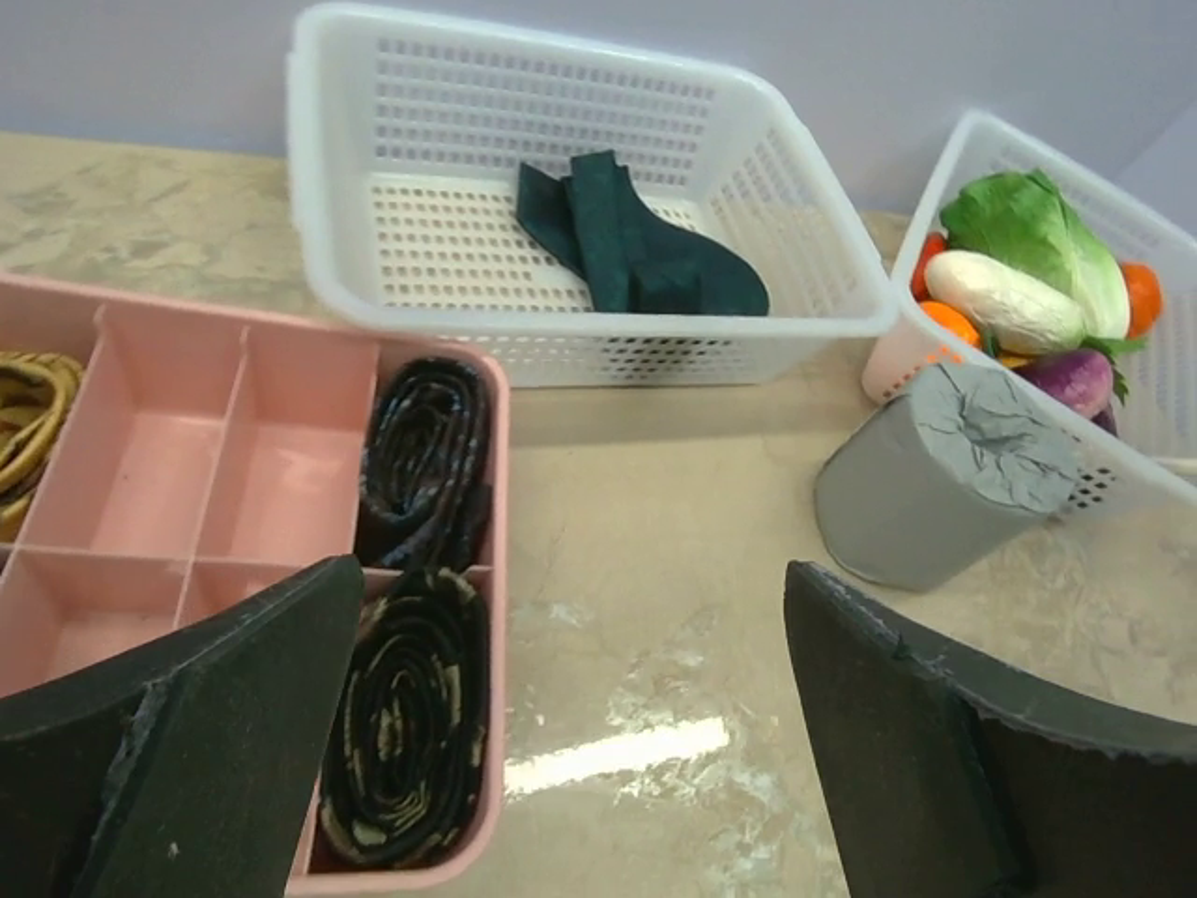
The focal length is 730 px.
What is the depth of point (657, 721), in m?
0.378
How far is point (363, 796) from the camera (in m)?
0.277
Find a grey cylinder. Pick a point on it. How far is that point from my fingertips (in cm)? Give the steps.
Where the fingertips would meet: pixel (570, 575), depth: about 14.8 cm
Grey cylinder: pixel (958, 466), depth: about 38.3 cm
Forward = object depth - fingertip depth = 38.3 - 14.8 = 23.5 cm
Right of the fingertips: about 19.2 cm
Down from the fingertips: about -1.8 cm
Distance = sqrt(forward^2 + right^2 + down^2) = sqrt(23.5^2 + 19.2^2 + (-1.8)^2) = 30.4 cm
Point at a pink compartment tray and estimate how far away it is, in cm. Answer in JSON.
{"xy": [139, 532], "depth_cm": 34.3}
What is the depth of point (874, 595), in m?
0.462
